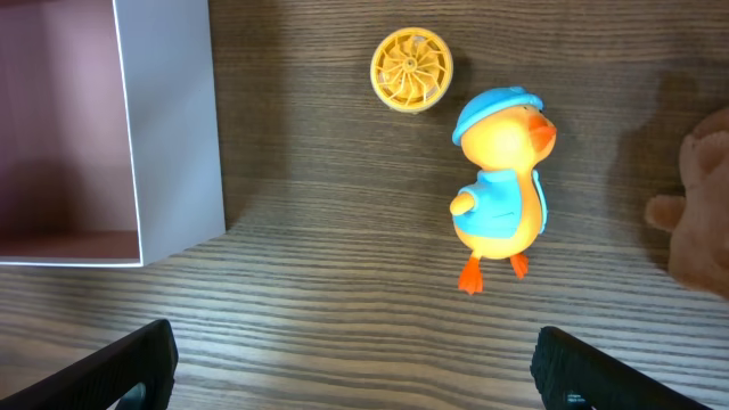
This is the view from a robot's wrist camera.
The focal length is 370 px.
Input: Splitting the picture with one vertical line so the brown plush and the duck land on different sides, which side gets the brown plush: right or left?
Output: Right
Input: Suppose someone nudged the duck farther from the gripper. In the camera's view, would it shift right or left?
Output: Right
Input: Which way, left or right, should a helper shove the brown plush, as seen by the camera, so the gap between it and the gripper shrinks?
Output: Left
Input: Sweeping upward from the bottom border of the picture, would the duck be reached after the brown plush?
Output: Yes
